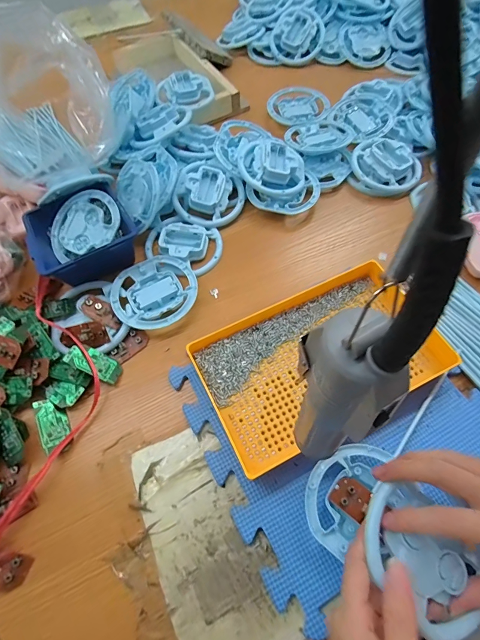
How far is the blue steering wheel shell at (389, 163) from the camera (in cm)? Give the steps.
Edges: (351, 167), (422, 167)
True size ≈ 10.7 cm
Size in the image = 422 - 351 = 71 px
Focal length ≈ 350 px
Depth = focal length × true size / size in the image = 350 × 10.7 / 71 = 52.7 cm
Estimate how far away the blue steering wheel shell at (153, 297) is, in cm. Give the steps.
Edges: (109, 293), (197, 293)
True size ≈ 11.0 cm
Size in the image = 197 - 109 = 88 px
Depth = focal length × true size / size in the image = 350 × 11.0 / 88 = 43.8 cm
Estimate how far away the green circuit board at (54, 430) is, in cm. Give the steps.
Edges: (36, 401), (48, 455)
True size ≈ 5.9 cm
Size in the image = √((48 - 36)² + (455 - 401)²) = 55 px
Depth = focal length × true size / size in the image = 350 × 5.9 / 55 = 37.5 cm
